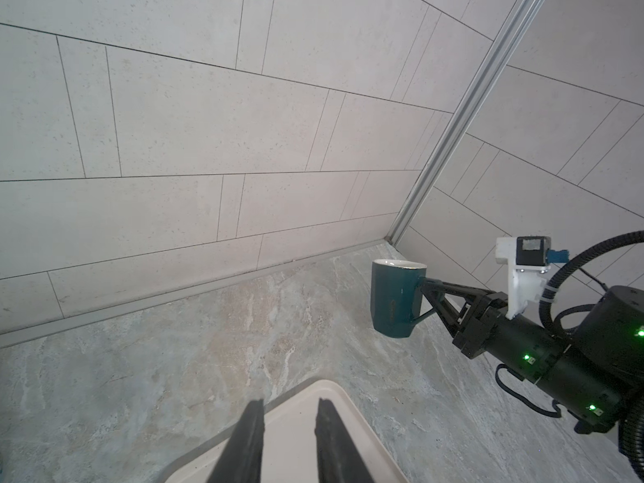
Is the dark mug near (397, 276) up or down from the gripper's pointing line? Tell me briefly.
It's down.
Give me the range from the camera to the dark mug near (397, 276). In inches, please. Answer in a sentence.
The camera is separated from the dark mug near (397, 276) by 16.7 in.
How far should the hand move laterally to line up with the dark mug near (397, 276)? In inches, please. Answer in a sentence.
The side offset from the fingertips to the dark mug near (397, 276) works out to 6.7 in right.
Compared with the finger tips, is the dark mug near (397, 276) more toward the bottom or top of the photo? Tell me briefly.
The dark mug near (397, 276) is nearer the top of the photo than the finger tips.
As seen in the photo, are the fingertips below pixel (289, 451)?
No.
